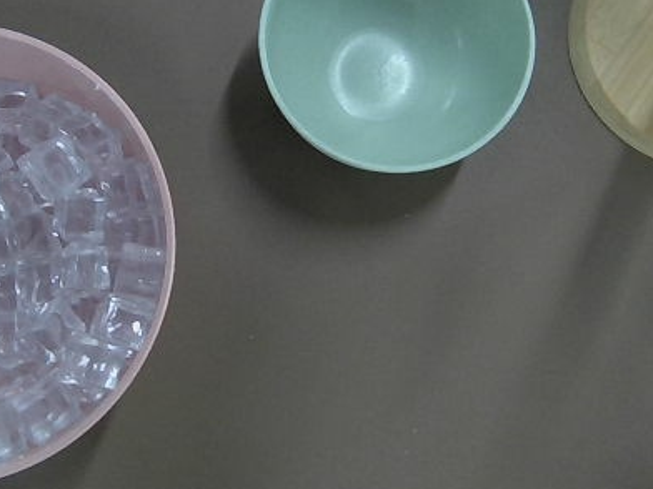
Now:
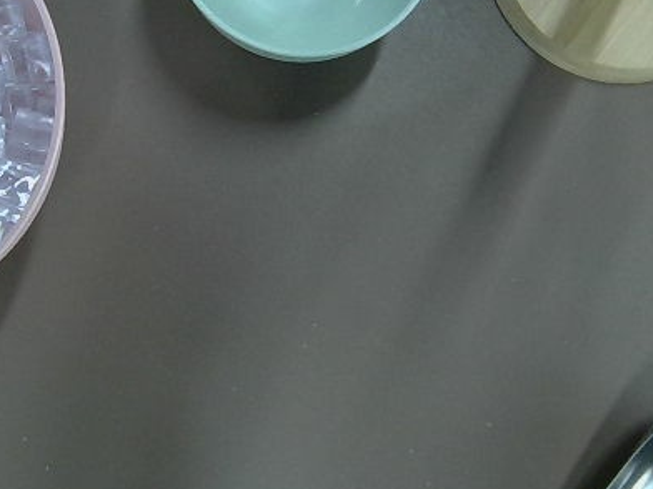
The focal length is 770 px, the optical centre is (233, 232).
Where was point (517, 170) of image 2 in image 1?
[613, 265]
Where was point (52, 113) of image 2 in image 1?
[163, 247]
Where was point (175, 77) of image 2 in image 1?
[263, 183]
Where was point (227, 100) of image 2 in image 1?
[315, 205]
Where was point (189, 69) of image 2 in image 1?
[276, 174]
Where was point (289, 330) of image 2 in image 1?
[389, 437]
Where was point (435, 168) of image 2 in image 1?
[530, 266]
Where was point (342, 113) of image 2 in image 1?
[432, 214]
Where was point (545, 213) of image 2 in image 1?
[645, 308]
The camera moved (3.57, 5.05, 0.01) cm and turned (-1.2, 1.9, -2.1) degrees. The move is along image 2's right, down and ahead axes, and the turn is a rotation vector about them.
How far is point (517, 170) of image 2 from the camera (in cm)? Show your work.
Match in image 1: (613, 265)
Lens distortion: small
Without the rotation = (613, 265) rotated by (1.2, -1.9, 2.1) degrees = (580, 262)
Parallax in y = 262 - 170 = 92 px
Pixels from centre = 262 - 232 = 30 px
Depth = (focal length · move down - pixels from centre · move ahead) / parallax = (770 · 5.05 - 30 · 0.01) / 92 = (3888.5 - 0.3) / 92 = 3888.2 / 92 = 42.3 cm
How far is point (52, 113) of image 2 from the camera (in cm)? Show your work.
Match in image 1: (163, 247)
Lens distortion: small
Without the rotation = (163, 247) rotated by (1.2, -1.9, 2.1) degrees = (137, 228)
Parallax in y = 228 - 113 = 115 px
Pixels from centre = 228 - 232 = -4 px
Depth = (focal length · move down - pixels from centre · move ahead) / parallax = (770 · 5.05 - (-4) · 0.01) / 115 = (3888.5 - (-0.04)) / 115 = 3888.54 / 115 = 33.8 cm
